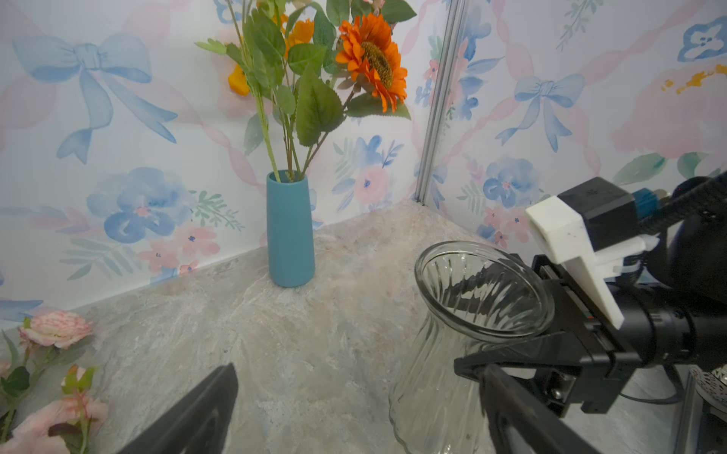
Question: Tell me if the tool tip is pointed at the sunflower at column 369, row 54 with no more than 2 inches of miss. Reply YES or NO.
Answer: NO

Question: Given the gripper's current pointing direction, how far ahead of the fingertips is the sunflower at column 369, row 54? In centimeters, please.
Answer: 27.2

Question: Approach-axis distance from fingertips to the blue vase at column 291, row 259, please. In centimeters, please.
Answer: 36.8

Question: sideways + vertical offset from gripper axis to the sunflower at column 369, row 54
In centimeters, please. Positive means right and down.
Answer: [1.8, -12.7]

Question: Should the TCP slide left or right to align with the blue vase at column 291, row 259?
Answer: left

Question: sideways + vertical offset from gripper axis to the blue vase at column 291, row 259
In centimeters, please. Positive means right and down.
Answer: [-12.5, 18.2]

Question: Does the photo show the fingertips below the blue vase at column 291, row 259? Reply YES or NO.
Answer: YES

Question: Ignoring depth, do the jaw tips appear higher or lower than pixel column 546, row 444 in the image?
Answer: higher

